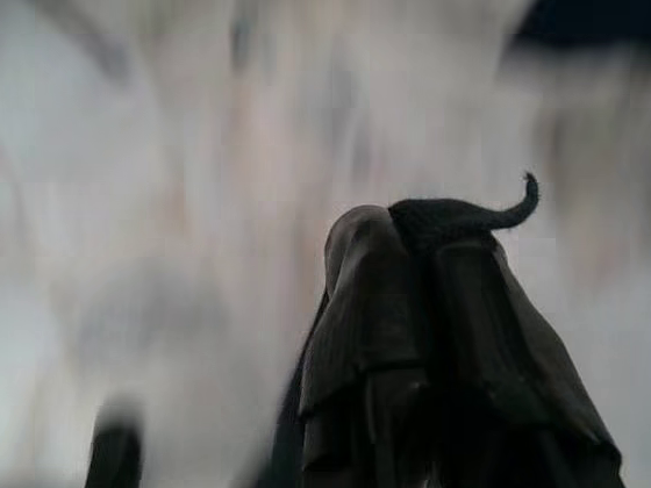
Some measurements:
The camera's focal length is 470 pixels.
The 3D distance between pixel (320, 80) and pixel (154, 284) comes to 429 mm.
Measured in 3D, the distance from pixel (287, 255) to pixel (442, 93) is 377 mm.
The range from the camera to pixel (342, 93) is 788 mm.
The Euclidean distance from pixel (130, 55) to pixel (342, 93) measures 381 mm.
Pixel (287, 255) has a depth from the camera of 724 mm.
The estimated depth of pixel (130, 55) from the camera is 822 mm.
